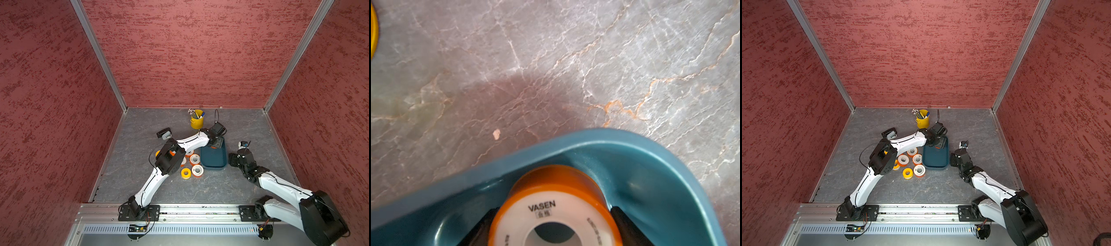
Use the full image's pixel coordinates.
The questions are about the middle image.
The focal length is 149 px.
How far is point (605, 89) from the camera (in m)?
0.13
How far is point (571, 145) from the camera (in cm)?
5.4
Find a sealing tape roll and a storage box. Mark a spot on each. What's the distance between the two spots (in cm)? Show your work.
Sealing tape roll: at (555, 198), depth ~ 6.4 cm
Storage box: at (641, 146), depth ~ 5.8 cm
Gap in the image plane ~ 4.0 cm
Depth gap = 6.4 - 5.8 = 0.6 cm
Distance = sqrt(gap in the image plane**2 + depth gap**2) = sqrt(4.0**2 + 0.6**2) = 4.0 cm
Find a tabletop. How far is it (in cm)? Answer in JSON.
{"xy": [573, 57], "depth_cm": 12.5}
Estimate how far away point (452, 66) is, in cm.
11.3
